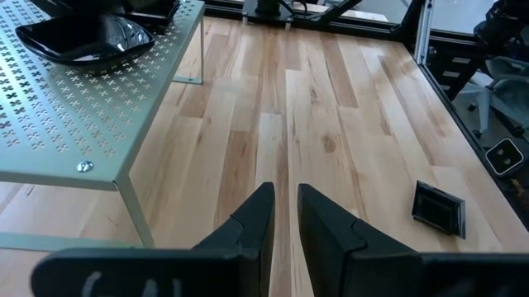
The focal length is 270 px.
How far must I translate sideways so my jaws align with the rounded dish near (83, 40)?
left: 18 centimetres
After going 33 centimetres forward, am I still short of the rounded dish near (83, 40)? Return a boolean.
false
